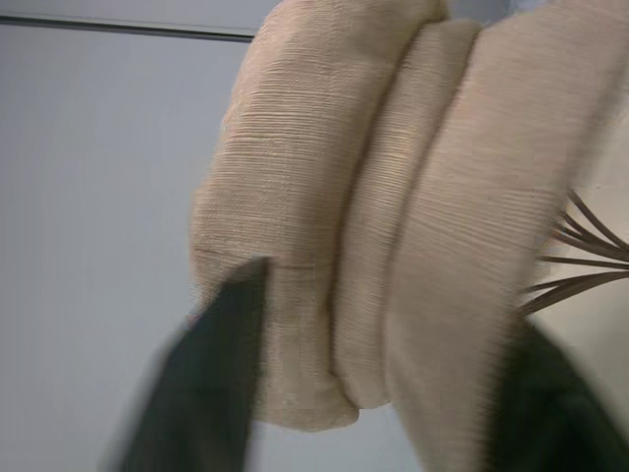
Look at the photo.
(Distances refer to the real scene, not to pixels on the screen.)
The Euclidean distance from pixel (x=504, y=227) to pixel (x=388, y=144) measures 41 millimetres.
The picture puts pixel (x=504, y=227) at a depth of 72 millimetres.
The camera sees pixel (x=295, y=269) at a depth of 105 millimetres.
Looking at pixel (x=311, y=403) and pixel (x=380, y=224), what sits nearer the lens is pixel (x=380, y=224).
